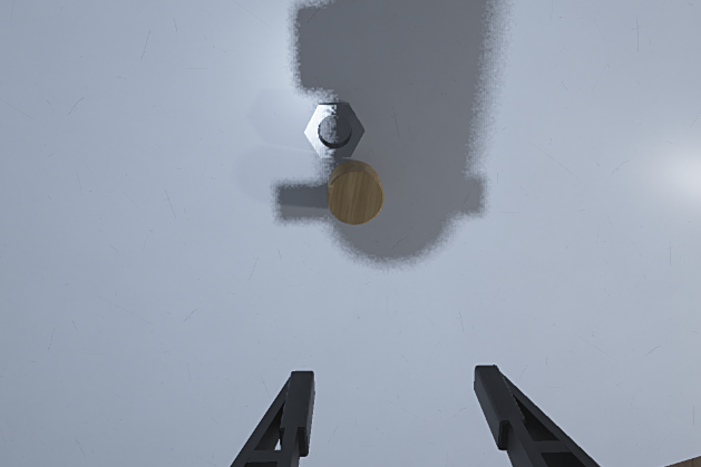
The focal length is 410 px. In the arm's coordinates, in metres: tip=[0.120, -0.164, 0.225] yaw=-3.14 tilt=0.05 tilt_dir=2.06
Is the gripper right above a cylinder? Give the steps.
Cylinder: at (354, 193)
Going straight down, the gripper lands at: (360, 186)
Offset right in the image ≈ -0.004 m
Offset up in the image ≈ -0.005 m
Image right, in the arm's axes = (cos(yaw), sin(yaw)) = (cos(-3.14), sin(-3.14)) = (-1.000, -0.002)
Image up, in the arm's axes = (-sin(yaw), cos(yaw)) = (0.002, -1.000)
Move = offset right * image right + offset up * image up = -0.004 * (-1.000, -0.002) + (-0.005) * (0.002, -1.000) = (0.004, 0.005) m
Target = tip + move = (0.120, -0.164) + (0.004, 0.005) = (0.124, -0.159) m
Distance to move = sqrt(0.004^2 + 0.005^2) = 0.006 m
Lined up (within 0.02 m)? 0.006 < 0.02, so yes
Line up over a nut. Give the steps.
Nut: at (330, 147)
Going straight down, the gripper lands at: (360, 186)
Offset right in the image ≈ -0.021 m
Offset up in the image ≈ 0.027 m
Image right, in the arm's axes = (cos(yaw), sin(yaw)) = (cos(-3.14), sin(-3.14)) = (-1.000, -0.002)
Image up, in the arm's axes = (-sin(yaw), cos(yaw)) = (0.002, -1.000)
Move = offset right * image right + offset up * image up = -0.021 * (-1.000, -0.002) + 0.027 * (0.002, -1.000) = (0.021, -0.027) m
Target = tip + move = (0.120, -0.164) + (0.021, -0.027) = (0.141, -0.191) m
Distance to move = sqrt(0.021^2 + (-0.027)^2) = 0.034 m
Lined up before moving (within 0.02 m)? 0.034 >= 0.02, so no
